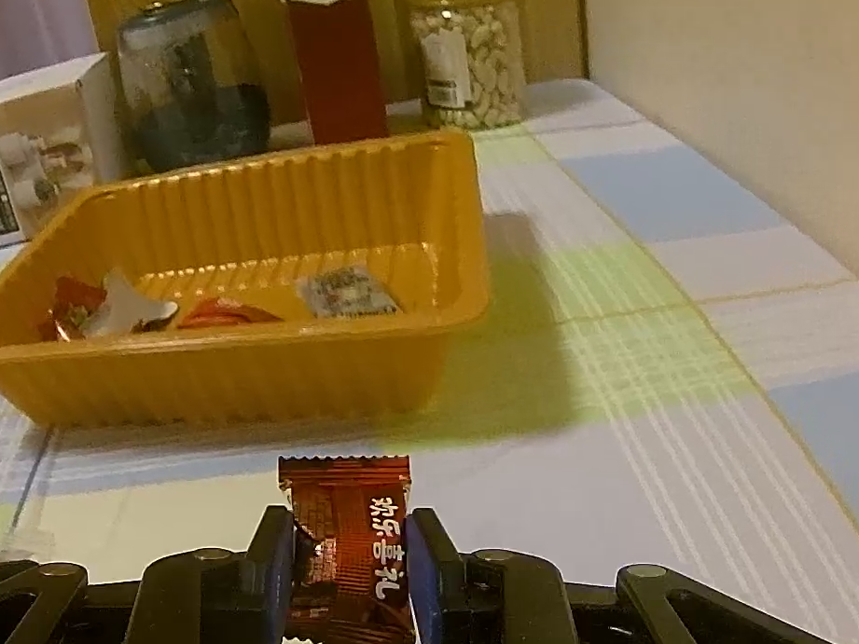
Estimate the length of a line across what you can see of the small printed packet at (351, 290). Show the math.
Physical size ≈ 4.5 cm
Opposite edges: (300, 295), (384, 288)
Size in the image = sqrt((384 - 300)^2 + (295 - 288)^2) = 84 px
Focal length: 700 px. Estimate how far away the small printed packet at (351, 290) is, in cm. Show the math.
Distance = focal length * physical size / size in the image = 700 * 4.5 / 84 = 37.5 cm
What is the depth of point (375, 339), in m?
0.273
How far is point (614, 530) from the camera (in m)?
0.242
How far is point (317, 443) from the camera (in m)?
0.311
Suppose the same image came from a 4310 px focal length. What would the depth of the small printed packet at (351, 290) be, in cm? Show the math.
Distance = focal length * physical size / size in the image = 4310 * 4.5 / 84 = 230.9 cm
